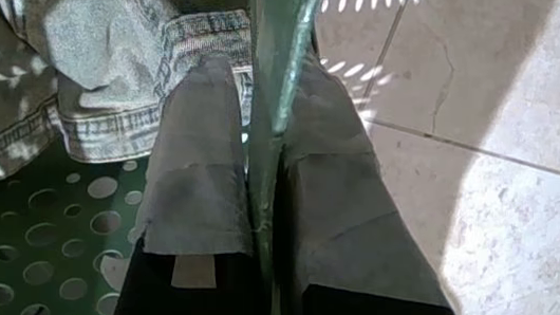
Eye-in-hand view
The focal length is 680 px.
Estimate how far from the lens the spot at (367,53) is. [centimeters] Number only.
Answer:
52.6
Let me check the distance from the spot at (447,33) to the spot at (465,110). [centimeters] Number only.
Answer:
7.0
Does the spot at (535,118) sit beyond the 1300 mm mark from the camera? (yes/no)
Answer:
No
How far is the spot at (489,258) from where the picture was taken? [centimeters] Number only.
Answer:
64.3
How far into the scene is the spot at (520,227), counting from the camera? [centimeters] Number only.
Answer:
62.7
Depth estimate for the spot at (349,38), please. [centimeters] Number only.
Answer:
52.0
